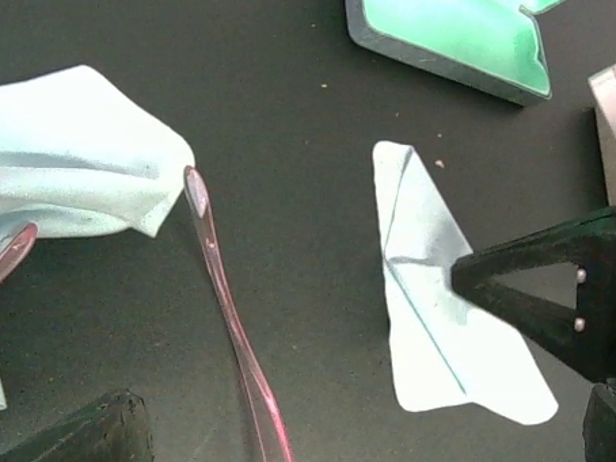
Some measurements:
fingertips to the light blue cloth @ (53, 151) along approach axis - 4 inches.
the light blue cloth @ (53, 151) above/below tool axis (wrist cam) - 1 inch up.
left/right shift for the light blue cloth @ (53, 151) - 4 inches left.
